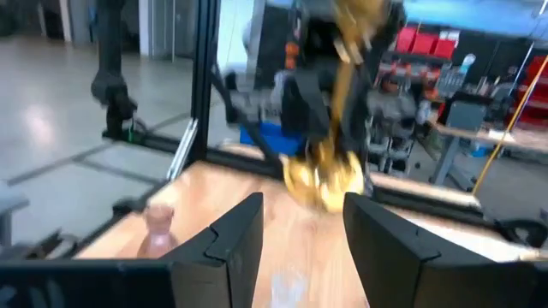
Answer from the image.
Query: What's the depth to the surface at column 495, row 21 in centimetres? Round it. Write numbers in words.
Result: Three hundred ninety-two centimetres.
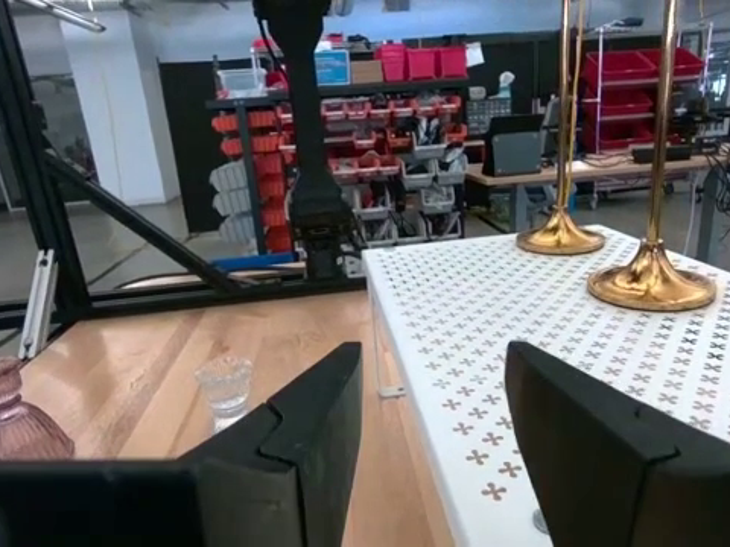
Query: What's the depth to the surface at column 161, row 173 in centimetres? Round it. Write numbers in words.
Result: Four hundred seventy-nine centimetres.
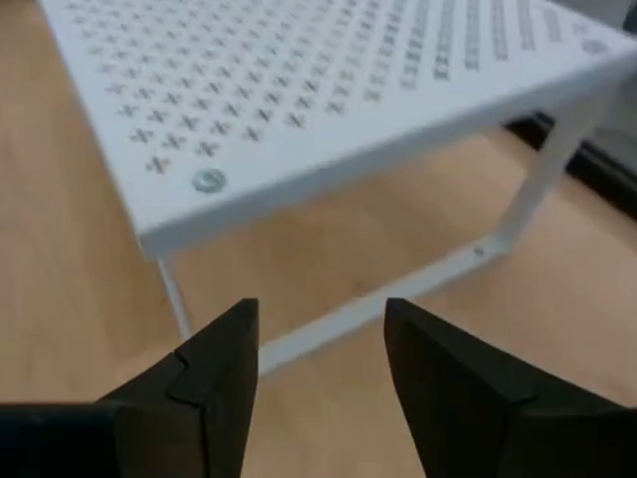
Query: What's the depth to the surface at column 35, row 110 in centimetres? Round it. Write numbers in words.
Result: Thirty-six centimetres.
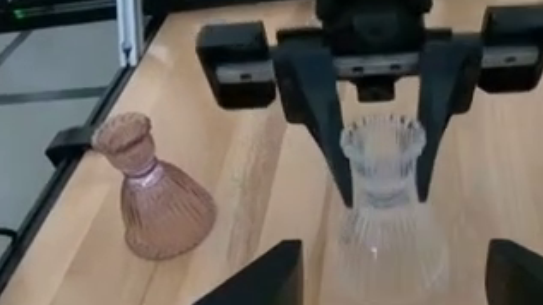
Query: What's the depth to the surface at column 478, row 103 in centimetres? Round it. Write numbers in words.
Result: Forty-three centimetres.
